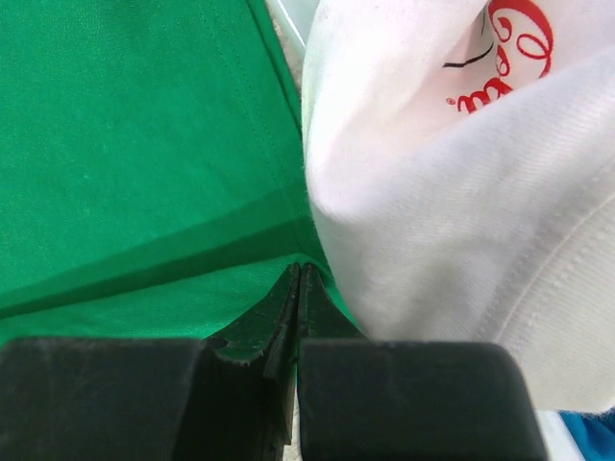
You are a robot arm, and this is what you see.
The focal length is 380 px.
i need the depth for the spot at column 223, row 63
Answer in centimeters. Around 17.0 cm.
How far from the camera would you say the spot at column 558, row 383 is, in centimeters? The spot at column 558, row 383 sits about 7.7 cm away.
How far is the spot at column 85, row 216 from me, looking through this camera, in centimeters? The spot at column 85, row 216 sits about 18.4 cm away.
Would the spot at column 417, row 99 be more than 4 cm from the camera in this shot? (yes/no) Yes.
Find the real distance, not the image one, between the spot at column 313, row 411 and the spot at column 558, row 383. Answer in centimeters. approx 7.1 cm
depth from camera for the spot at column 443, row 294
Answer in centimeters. About 8.1 cm.
